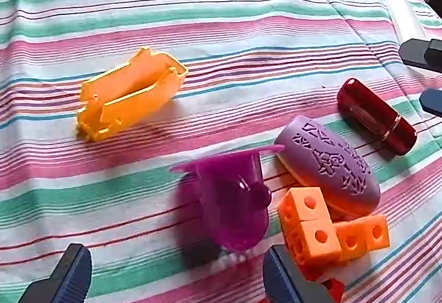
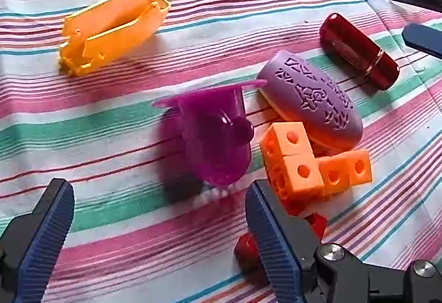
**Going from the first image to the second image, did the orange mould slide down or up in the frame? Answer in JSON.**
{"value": "up"}

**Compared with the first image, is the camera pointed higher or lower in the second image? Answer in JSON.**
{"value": "lower"}

